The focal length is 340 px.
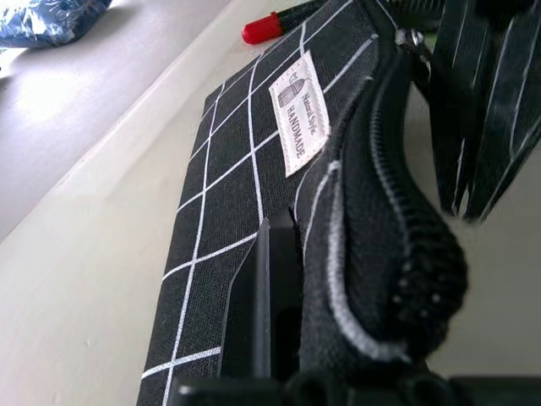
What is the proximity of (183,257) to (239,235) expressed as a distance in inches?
1.30

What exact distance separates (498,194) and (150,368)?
5.14 inches

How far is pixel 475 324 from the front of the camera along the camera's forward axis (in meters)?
0.100

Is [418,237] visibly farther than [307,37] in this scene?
No

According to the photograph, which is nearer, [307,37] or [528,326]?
[528,326]

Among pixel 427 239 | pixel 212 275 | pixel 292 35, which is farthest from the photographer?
pixel 292 35

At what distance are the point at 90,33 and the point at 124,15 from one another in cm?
4.7

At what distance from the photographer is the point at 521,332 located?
96 mm

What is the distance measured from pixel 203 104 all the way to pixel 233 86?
0.095ft

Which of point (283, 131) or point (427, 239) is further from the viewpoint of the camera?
point (283, 131)

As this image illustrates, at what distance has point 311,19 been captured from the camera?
0.174 m

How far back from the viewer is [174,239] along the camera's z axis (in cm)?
16.7

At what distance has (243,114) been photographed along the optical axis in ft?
0.616

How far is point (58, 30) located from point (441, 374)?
0.493m

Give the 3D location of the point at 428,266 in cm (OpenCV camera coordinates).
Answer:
(2.0, 0.8, 4.3)

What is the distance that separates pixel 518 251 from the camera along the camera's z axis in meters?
0.109

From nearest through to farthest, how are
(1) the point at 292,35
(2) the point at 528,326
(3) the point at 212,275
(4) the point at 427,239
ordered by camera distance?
(4) the point at 427,239 < (2) the point at 528,326 < (3) the point at 212,275 < (1) the point at 292,35

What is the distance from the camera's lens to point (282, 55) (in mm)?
184

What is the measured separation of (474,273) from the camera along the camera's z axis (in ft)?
0.357

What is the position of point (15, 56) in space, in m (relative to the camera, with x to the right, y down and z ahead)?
(-0.330, -0.190, 0.421)

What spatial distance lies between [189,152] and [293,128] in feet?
0.210

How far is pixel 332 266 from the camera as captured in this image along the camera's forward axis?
57mm

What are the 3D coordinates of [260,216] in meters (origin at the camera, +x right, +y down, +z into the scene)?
(-0.005, 0.005, 0.139)
